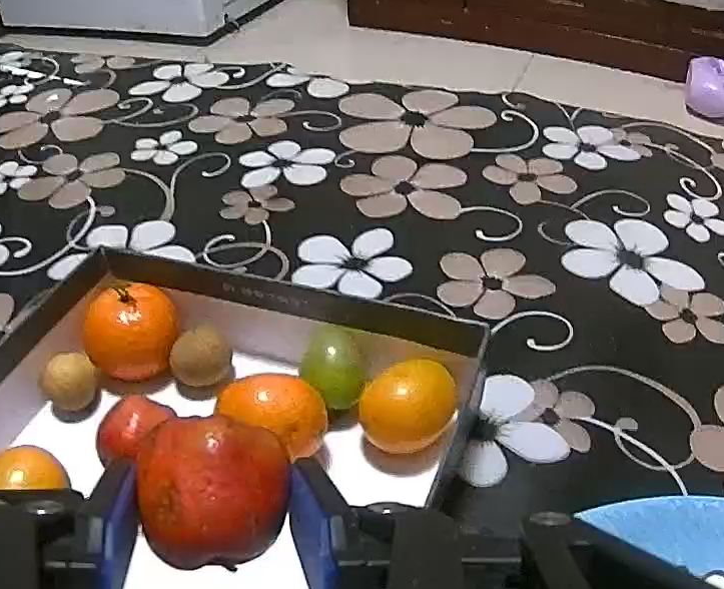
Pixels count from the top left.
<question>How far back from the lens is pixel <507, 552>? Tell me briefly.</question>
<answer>Pixel <507, 552> appears at a camera distance of 3.6 inches.</answer>
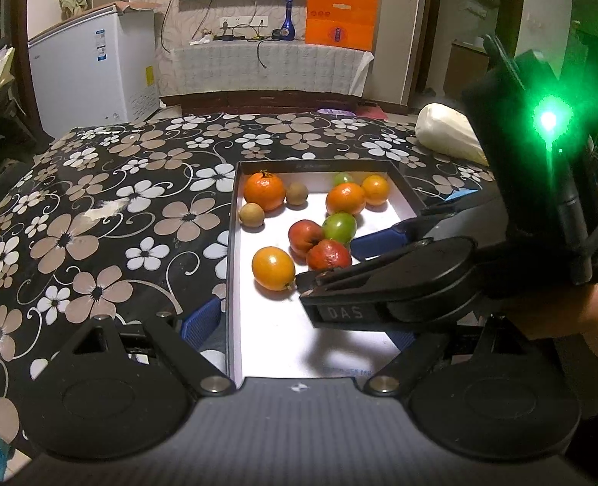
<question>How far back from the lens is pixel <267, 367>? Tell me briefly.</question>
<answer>Pixel <267, 367> appears at a camera distance of 7.0 inches.</answer>
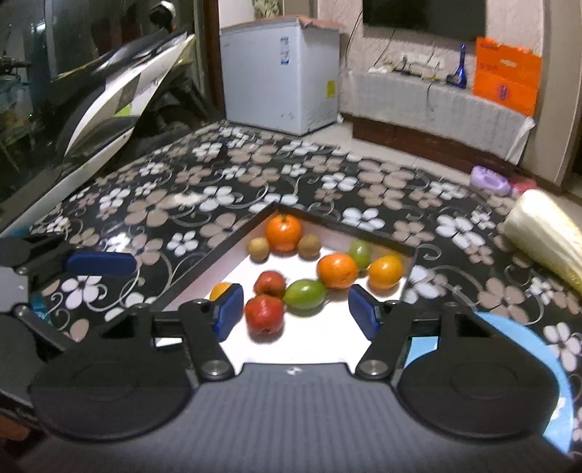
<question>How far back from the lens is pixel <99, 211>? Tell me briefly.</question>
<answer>Pixel <99, 211> appears at a camera distance of 15.6 inches.</answer>
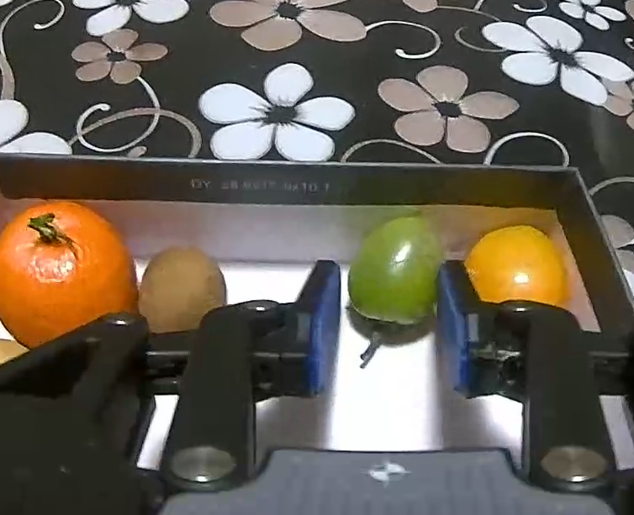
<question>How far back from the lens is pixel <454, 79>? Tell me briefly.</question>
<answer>Pixel <454, 79> appears at a camera distance of 10.3 inches.</answer>
